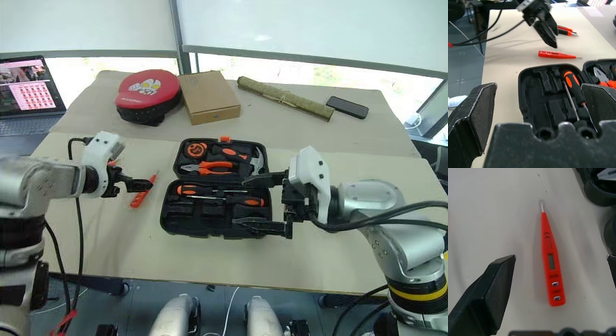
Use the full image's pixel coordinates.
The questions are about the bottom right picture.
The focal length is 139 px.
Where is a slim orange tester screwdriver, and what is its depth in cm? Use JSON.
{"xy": [550, 261], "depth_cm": 14.6}
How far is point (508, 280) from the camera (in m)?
0.09
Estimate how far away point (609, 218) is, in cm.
16.9
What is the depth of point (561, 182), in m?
0.17
